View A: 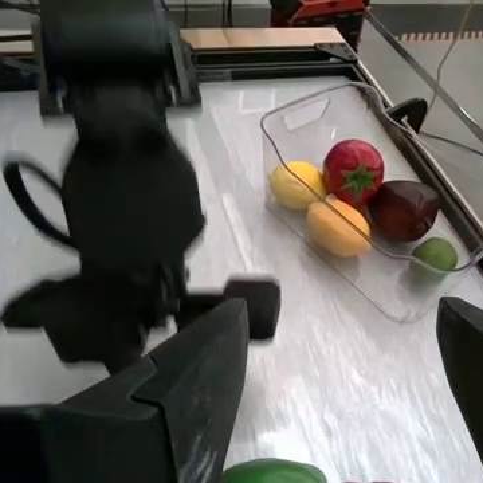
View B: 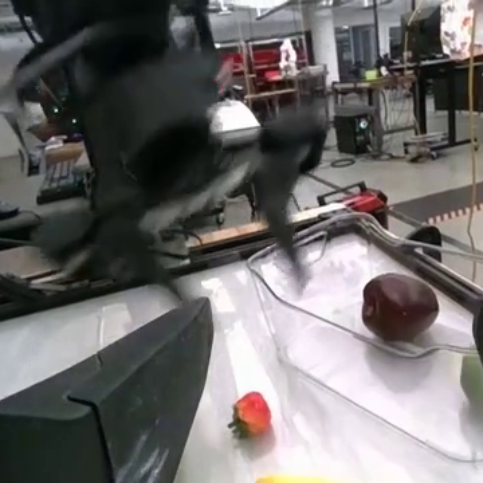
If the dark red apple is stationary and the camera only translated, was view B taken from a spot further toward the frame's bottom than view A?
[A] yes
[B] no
[B]
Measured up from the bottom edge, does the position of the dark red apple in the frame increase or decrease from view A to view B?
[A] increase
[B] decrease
[B]
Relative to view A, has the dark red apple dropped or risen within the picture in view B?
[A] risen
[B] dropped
[B]
